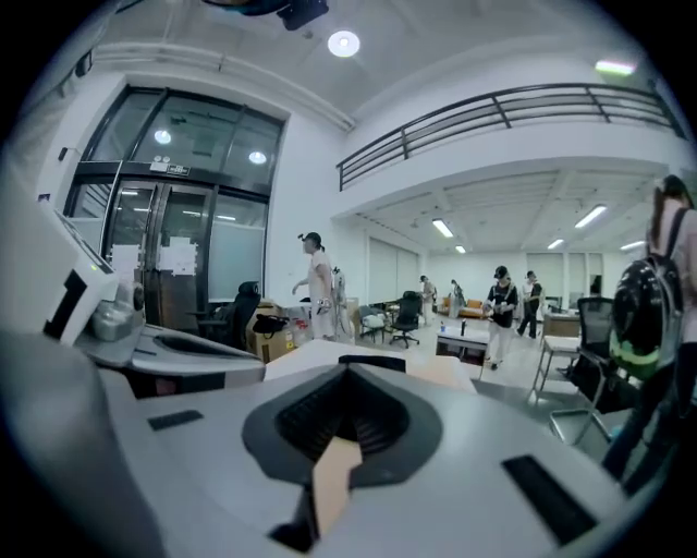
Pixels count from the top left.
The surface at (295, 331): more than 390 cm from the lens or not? No.
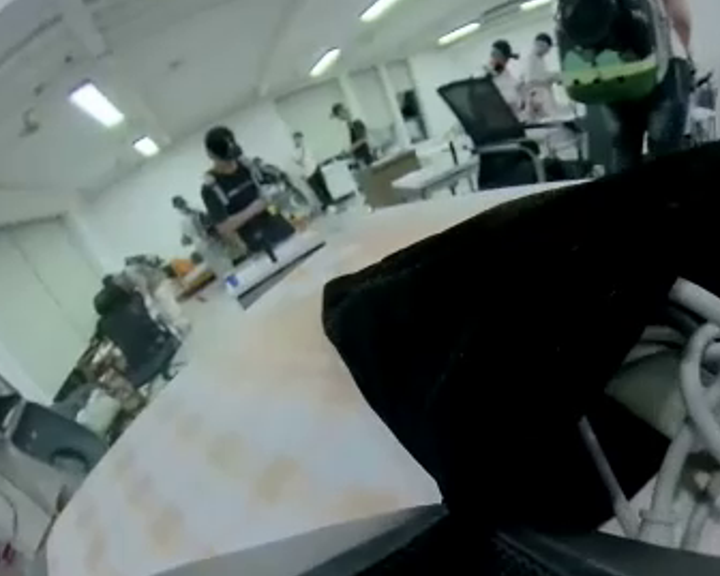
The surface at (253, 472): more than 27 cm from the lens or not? No.
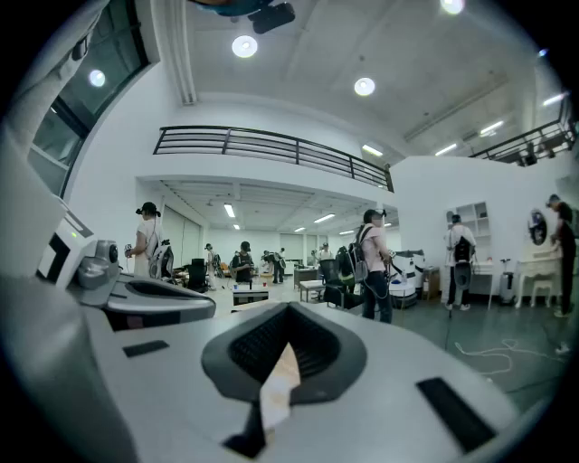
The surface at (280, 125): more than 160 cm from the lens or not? Yes.
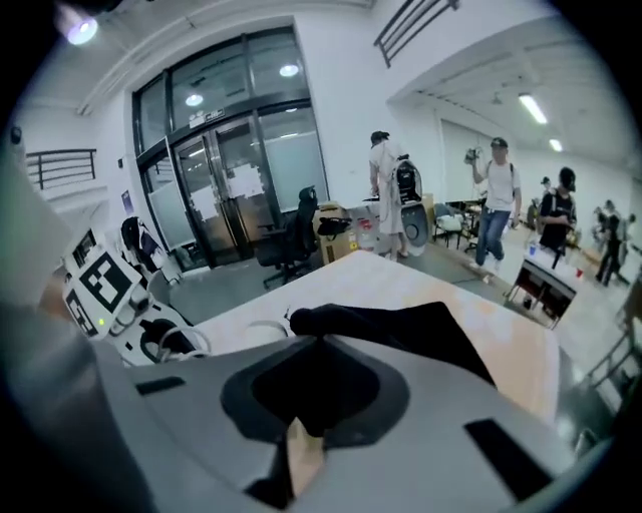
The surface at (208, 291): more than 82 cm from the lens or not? Yes.
